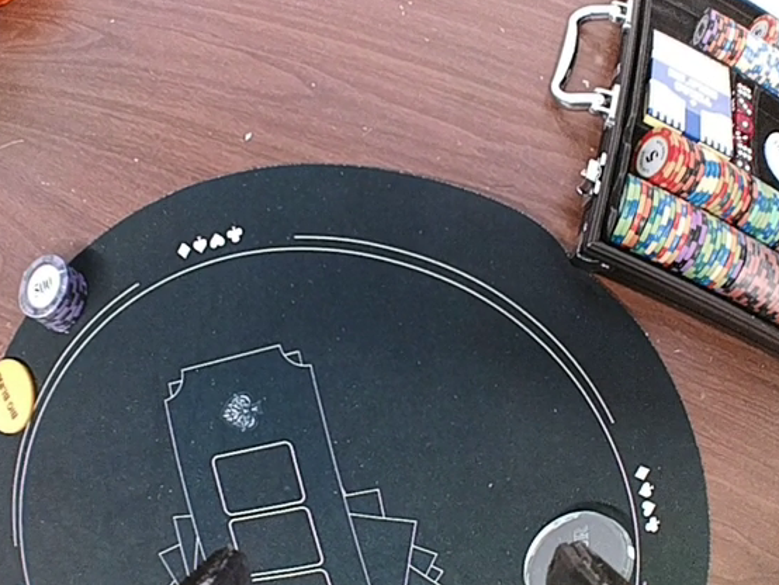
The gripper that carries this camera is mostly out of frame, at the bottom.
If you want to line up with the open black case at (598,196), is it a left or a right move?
right

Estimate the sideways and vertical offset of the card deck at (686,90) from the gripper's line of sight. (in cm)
right 19.1 / up 12.5

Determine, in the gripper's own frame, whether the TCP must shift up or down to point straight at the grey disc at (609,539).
down

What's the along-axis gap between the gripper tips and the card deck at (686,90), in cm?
22.4

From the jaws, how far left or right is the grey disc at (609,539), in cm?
right 11.5

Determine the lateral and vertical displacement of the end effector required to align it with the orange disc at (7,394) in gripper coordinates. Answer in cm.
left 25.2 / down 5.3

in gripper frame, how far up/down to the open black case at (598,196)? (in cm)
up 5.4

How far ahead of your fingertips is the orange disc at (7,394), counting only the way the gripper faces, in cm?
13.6

